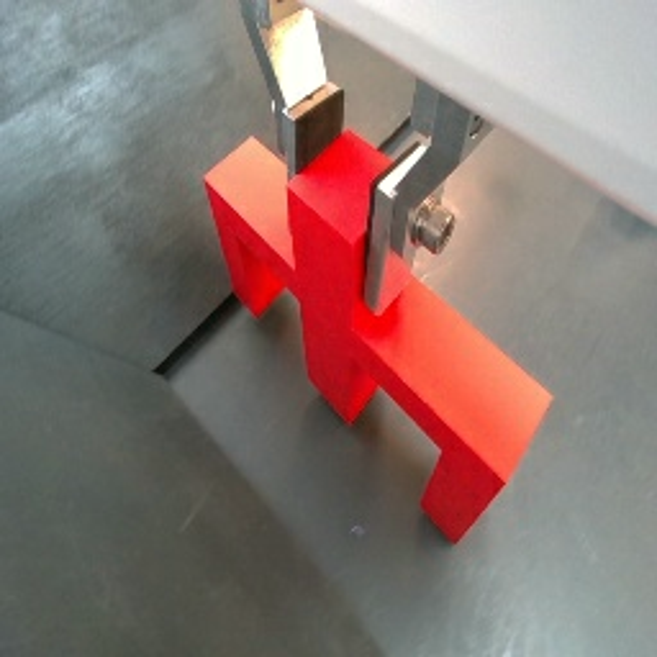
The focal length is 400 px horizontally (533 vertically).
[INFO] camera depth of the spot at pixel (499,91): 63 mm
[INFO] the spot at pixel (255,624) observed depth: 136 mm
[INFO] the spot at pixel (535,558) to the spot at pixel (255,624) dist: 123 mm
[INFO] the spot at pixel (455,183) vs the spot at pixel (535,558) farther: The spot at pixel (455,183)
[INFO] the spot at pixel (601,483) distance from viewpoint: 189 mm
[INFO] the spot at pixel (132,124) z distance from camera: 223 mm
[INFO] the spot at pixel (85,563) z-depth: 120 mm
